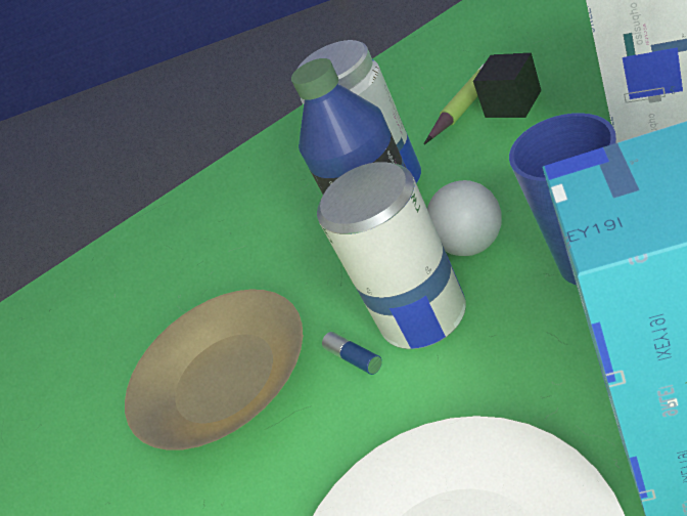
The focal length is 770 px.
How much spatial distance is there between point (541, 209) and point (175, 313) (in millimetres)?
349

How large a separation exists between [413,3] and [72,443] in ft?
7.969

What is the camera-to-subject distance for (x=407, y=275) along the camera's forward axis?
1.612ft

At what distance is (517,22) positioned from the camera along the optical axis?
0.814 metres

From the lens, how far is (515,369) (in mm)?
495

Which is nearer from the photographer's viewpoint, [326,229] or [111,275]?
[326,229]

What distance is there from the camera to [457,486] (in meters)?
0.447

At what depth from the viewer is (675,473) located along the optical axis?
0.343 meters

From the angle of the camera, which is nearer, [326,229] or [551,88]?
[326,229]

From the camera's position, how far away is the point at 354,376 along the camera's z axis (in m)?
0.547

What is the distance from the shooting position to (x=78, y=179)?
2783mm

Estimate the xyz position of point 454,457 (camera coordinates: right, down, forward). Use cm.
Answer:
(6.6, 11.8, 45.4)

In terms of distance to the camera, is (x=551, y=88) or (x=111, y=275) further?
(x=111, y=275)

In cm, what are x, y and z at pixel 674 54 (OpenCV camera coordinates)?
(21.3, -13.1, 48.7)

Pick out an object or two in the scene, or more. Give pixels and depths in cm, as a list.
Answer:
- plate (214, 370): 60.5 cm
- ball (465, 217): 54.9 cm
- can (393, 254): 47.9 cm
- marker (455, 108): 71.5 cm

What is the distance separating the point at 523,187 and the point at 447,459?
0.172 meters

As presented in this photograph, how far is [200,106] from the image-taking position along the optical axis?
9.260ft

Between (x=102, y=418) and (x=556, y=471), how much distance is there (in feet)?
1.211
